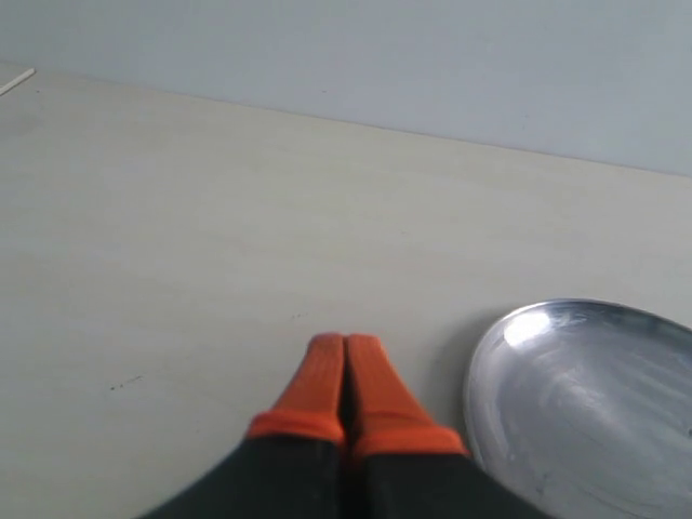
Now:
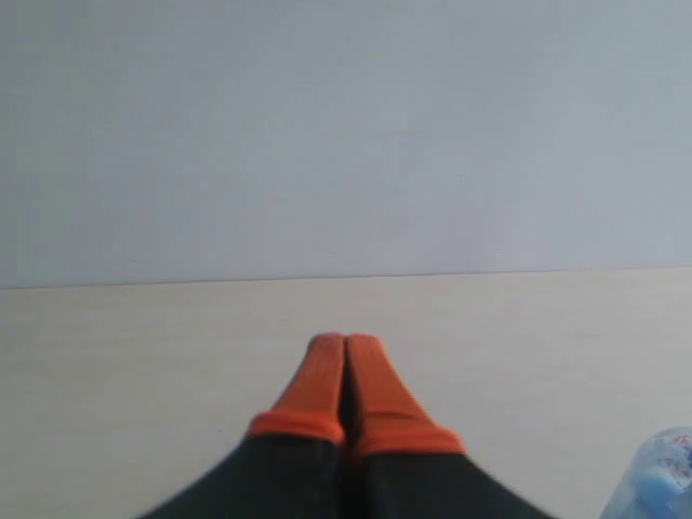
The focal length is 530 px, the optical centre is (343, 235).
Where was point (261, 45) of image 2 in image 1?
out of view
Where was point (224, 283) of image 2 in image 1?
[402, 129]
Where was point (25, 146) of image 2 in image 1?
out of view
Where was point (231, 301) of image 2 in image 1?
[409, 142]
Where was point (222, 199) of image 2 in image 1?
[422, 24]
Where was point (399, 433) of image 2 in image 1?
on the gripper
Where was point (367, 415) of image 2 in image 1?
on the gripper
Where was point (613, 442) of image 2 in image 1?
out of view
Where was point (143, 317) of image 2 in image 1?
[324, 136]
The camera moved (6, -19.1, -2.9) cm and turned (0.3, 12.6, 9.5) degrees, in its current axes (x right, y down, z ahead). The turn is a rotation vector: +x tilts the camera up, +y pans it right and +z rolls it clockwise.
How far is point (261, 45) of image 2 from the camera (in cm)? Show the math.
Match in image 1: out of view, so can't triangulate
Depth by eye ≈ 54.0 cm
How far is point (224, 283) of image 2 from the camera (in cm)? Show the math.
Match in image 1: (402, 129)
Lens distortion: small
With the camera's turn undone = (402, 129) rotated by (-0.3, -12.6, -9.5) degrees = (267, 133)
Shift in y = 133 - 283 = -150 px
Pixels from centre = 133 - 235 = -102 px
Depth = (focal length * move down - pixels from centre * move ahead) / shift = (530 * (-19.1) - (-102) * (-2.9)) / (-150) = (-10123 - 295.8) / (-150) = -10418.8 / (-150) = 69.5 cm
